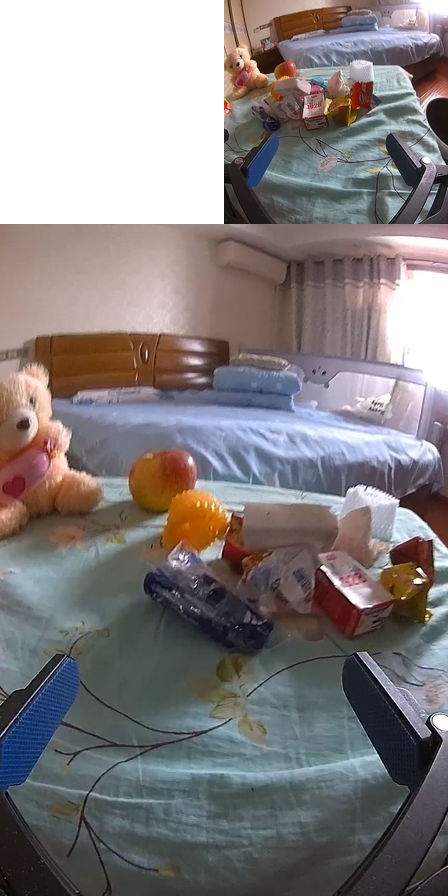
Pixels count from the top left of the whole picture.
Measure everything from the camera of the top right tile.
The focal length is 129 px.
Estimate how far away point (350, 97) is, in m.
0.247
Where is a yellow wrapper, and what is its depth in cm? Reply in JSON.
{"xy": [339, 111], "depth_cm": 23.1}
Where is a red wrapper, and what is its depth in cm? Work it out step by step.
Pixel: (362, 95)
Endpoints: (362, 82), (362, 108)
Size in pixels = 108 - 82 = 26 px
True size ≈ 5.4 cm
Distance = focal length * true size / size in pixels = 129 * 5.4 / 26 = 26.8 cm
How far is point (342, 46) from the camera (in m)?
0.678
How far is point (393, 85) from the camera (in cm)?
33.0
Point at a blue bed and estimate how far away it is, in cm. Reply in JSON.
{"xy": [360, 45], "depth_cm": 70.7}
